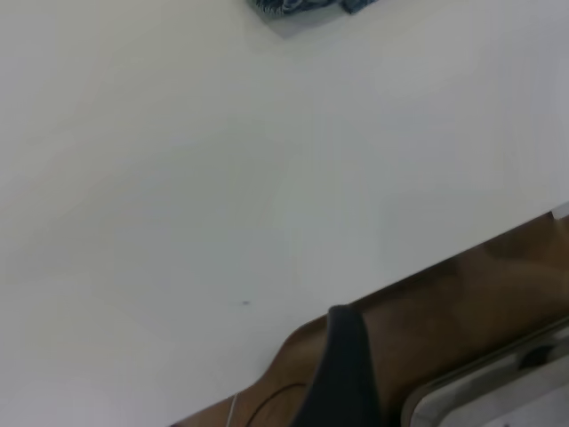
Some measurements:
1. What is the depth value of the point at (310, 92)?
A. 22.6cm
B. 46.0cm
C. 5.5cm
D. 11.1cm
B
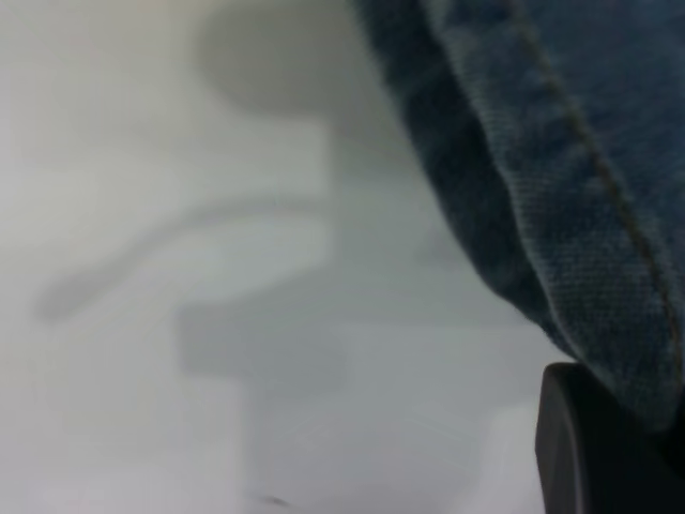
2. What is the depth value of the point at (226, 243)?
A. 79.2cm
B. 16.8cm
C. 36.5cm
B
